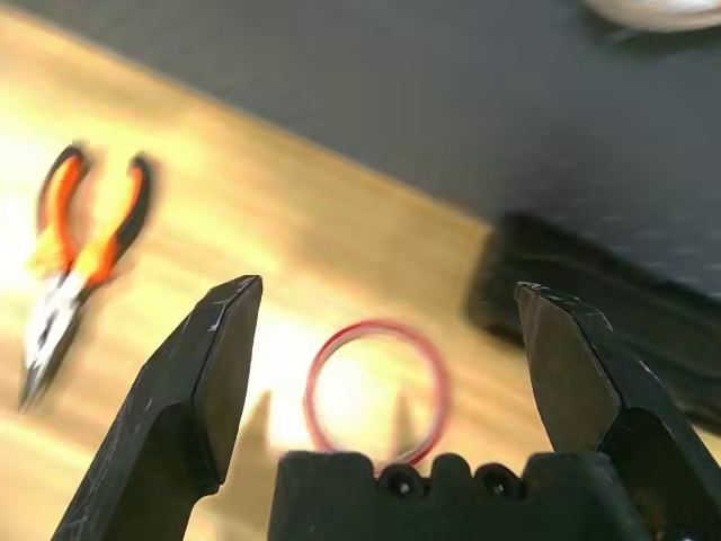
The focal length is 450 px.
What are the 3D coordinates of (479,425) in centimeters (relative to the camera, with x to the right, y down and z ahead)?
(7.9, 9.6, 27.5)

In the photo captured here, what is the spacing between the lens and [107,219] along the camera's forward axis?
11.42 inches

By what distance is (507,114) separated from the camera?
9.34 inches

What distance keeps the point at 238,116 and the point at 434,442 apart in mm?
261

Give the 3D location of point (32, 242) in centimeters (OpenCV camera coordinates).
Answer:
(-20.0, -1.7, 27.7)

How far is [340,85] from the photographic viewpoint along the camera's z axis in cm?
26.4

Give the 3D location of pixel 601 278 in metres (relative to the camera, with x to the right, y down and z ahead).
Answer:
(0.162, 0.006, 0.289)

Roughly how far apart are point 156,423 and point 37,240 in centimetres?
26.4

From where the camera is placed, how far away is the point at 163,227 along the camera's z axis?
0.964 feet

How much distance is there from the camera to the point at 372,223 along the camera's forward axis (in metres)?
0.316

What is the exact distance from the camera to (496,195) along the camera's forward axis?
29.6 centimetres

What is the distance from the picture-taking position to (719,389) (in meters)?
0.274

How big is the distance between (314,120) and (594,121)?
16.8 centimetres

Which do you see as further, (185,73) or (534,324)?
(185,73)

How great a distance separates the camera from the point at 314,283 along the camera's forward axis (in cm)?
29.4

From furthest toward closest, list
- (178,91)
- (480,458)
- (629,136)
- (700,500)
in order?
(178,91) > (480,458) > (629,136) > (700,500)

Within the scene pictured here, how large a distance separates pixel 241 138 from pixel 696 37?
266mm

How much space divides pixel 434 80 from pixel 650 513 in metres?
0.215

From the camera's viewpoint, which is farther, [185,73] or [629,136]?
[185,73]

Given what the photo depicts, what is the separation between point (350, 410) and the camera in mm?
268

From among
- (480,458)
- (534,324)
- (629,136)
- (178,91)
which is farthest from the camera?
(178,91)

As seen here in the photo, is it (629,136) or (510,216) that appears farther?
(510,216)

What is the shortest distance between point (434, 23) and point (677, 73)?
0.349 ft
